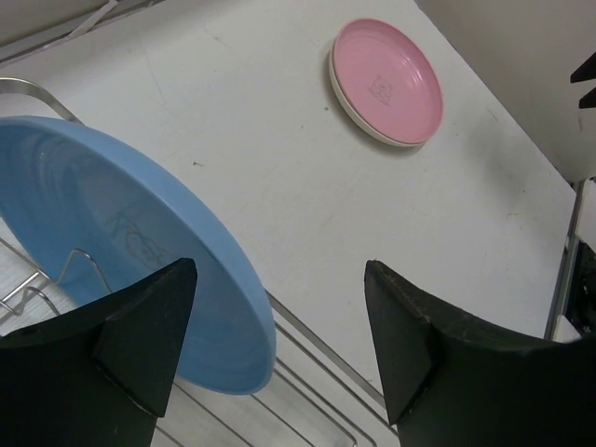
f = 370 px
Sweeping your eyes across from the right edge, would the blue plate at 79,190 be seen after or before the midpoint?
after

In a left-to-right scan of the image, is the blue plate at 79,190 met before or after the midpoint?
before

